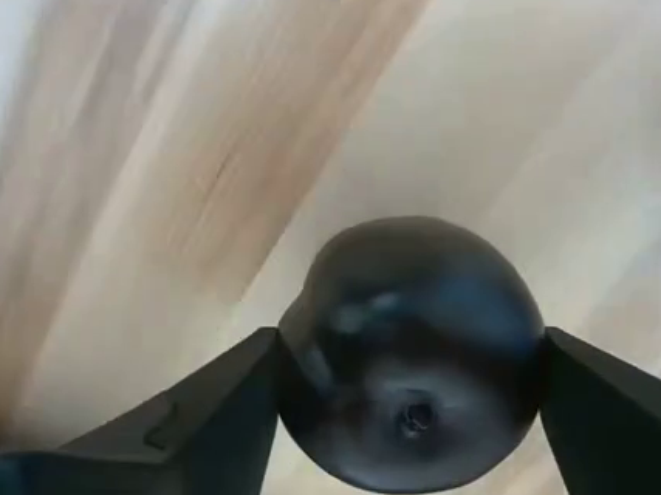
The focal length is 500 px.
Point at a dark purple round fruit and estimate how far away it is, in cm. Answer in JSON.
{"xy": [412, 327], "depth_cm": 8.7}
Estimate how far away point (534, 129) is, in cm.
12.9
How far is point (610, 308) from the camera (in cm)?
15.3
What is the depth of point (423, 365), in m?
0.086
